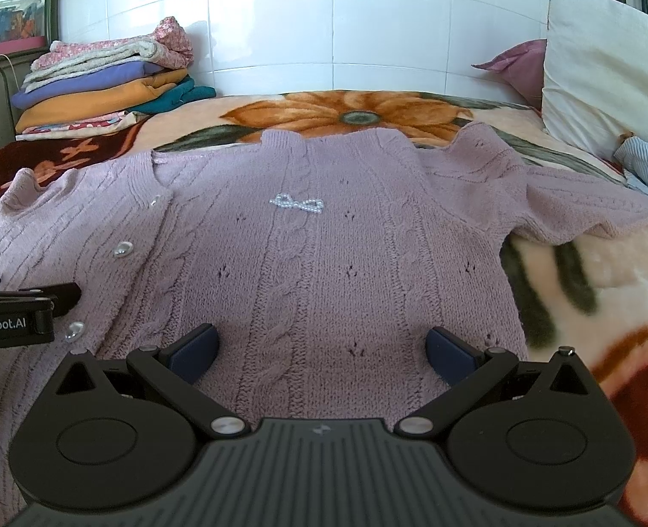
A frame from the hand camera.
**Question:** Which is further off, the white tiled wall seen at (x=366, y=34) or the pink cushion seen at (x=519, y=65)?
**Answer:** The white tiled wall.

**Question:** What depth would a depth sensor at the camera report for the floral blanket seen at (x=358, y=112)? I need it in cm. A rough figure will do. Don't use digits.
**Answer:** Fifty-five centimetres.

**Question:** depth from camera for the point at (x=562, y=142)
I need it in cm. A rough figure will do. Don't use digits.
**Answer:** Fifty centimetres.

**Question:** Compute the depth of the point at (x=123, y=132) in camera coordinates. I need it in cm. A rough figure will do. Don't use digits.
**Answer:** Fifty-three centimetres.

**Question:** Could you estimate how far the point at (x=163, y=54) is from the camera? I need it in cm. A rough figure will do. Don't use digits.
**Answer:** Fifty-two centimetres.

**Question:** what depth is the point at (x=181, y=69) at
I need it in cm. A rough figure will do. Don't use digits.
**Answer:** Sixty-five centimetres.

**Question:** Next: the point at (x=208, y=313) or the point at (x=357, y=150), which is closer to the camera?
**Answer:** The point at (x=208, y=313).

